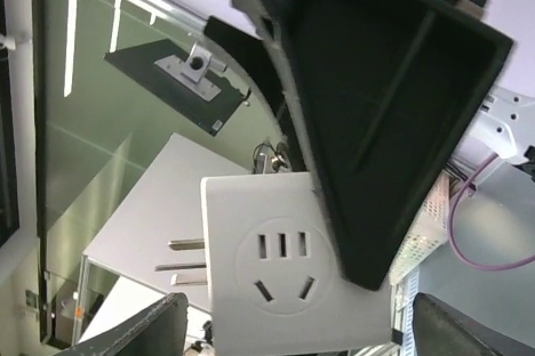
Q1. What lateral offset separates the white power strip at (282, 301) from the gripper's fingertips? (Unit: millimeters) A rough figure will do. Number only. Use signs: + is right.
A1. -5

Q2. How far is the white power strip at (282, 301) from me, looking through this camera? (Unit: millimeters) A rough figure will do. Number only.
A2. 140

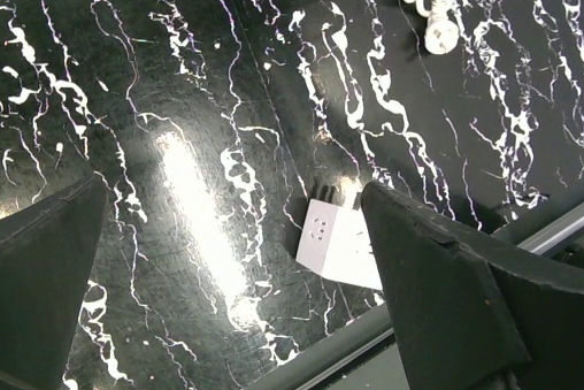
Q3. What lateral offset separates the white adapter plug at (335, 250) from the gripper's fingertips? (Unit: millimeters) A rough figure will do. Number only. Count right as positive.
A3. 77

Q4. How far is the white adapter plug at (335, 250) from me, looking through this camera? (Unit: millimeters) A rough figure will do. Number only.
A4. 360

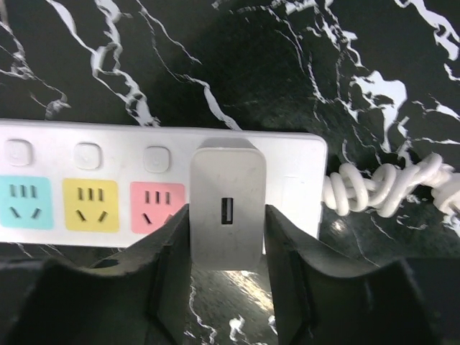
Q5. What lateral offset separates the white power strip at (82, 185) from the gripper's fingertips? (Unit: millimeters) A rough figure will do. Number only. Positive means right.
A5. -93

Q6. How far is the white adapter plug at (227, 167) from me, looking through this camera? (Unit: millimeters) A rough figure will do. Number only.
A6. 119

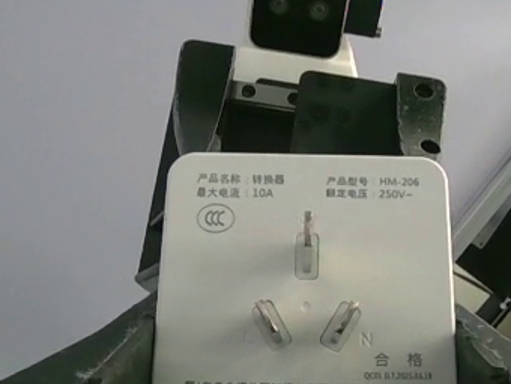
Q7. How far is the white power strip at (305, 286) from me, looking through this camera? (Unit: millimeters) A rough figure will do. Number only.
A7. 119

